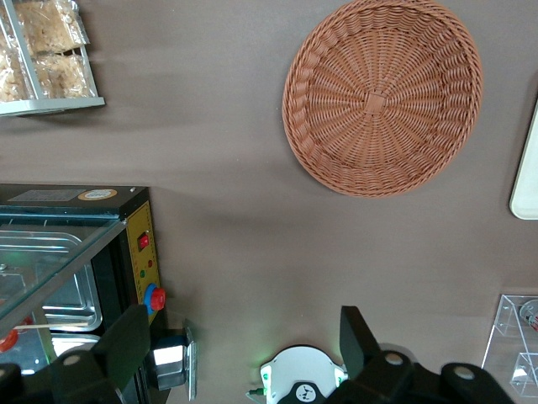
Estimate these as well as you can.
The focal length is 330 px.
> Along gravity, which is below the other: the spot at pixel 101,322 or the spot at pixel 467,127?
It's the spot at pixel 467,127.
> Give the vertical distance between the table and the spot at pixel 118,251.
It's 13.1 centimeters up.
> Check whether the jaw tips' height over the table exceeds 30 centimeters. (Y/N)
Y
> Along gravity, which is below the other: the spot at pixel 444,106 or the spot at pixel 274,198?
It's the spot at pixel 274,198.
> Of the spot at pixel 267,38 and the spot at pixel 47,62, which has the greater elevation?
It's the spot at pixel 47,62.
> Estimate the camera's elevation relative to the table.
It's 57.3 centimeters up.
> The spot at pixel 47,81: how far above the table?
Its height is 5.5 centimeters.
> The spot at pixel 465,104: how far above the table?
It's 4.6 centimeters up.
